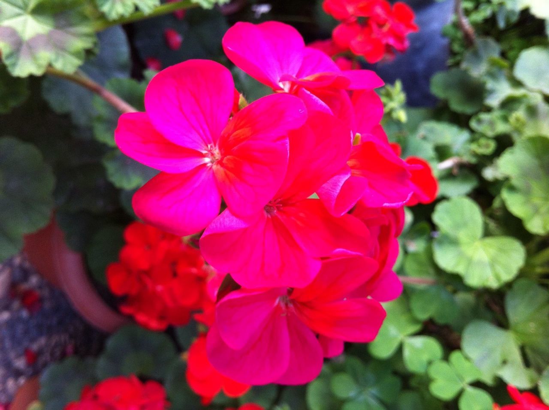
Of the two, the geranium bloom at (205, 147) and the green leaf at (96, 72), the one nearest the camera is the geranium bloom.
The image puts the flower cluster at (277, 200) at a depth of 0.170 m.
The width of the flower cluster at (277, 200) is 0.076 m.
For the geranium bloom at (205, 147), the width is 0.043 m.
